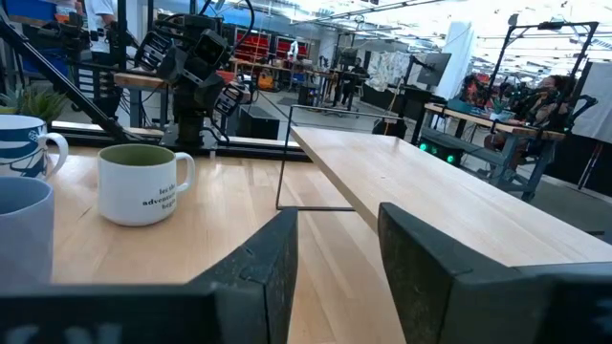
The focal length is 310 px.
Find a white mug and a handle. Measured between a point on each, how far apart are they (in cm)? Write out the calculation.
White mug: pixel (139, 189), depth ≈ 40.4 cm
Handle: pixel (182, 156), depth ≈ 46.9 cm
Difference in the image plane ≈ 5.6 cm
Depth difference = 46.9 − 40.4 = 6.5 cm
Total distance = √(difference in the image plane² + depth difference²) = √(5.6² + 6.5²) = 8.6 cm
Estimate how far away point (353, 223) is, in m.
0.541
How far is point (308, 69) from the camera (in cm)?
484.0
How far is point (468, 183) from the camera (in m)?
0.364
